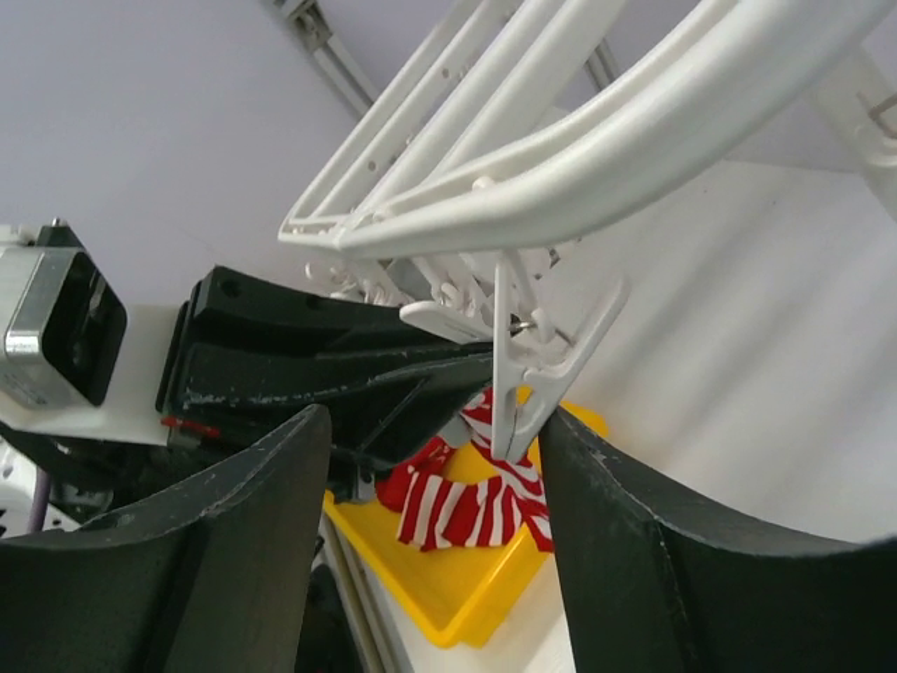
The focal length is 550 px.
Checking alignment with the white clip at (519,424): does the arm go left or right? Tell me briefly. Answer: The white clip at (519,424) lies to the gripper's right.
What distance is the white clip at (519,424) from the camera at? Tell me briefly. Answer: The estimated depth of the white clip at (519,424) from the camera is 14.2 cm.
